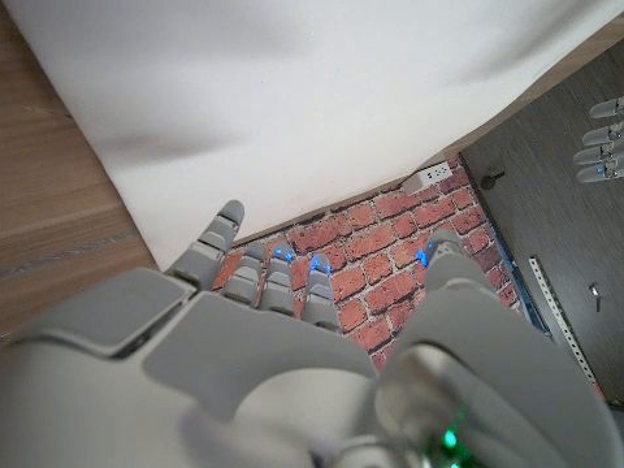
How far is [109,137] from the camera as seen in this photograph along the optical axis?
176mm

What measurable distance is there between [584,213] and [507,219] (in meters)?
0.38

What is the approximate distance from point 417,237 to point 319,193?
49.6cm

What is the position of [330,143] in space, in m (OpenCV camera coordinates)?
(0.022, -0.097, 0.340)

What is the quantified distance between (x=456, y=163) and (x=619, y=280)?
4.108 feet

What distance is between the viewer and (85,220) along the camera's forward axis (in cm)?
27.0

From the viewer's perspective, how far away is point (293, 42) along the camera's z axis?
18.0cm

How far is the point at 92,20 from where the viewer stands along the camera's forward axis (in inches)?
4.91

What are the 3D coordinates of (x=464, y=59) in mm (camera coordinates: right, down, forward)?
(158, -166, 306)

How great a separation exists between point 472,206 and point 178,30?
1.09 m

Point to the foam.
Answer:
[316, 105]

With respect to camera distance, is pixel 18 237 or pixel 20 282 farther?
pixel 20 282

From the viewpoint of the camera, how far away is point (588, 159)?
337 mm

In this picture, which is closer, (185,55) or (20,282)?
(185,55)

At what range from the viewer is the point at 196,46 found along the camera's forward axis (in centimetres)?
15.3

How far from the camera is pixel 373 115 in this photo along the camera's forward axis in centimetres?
32.6

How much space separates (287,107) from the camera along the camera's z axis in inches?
9.34

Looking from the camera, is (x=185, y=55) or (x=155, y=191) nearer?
(x=185, y=55)
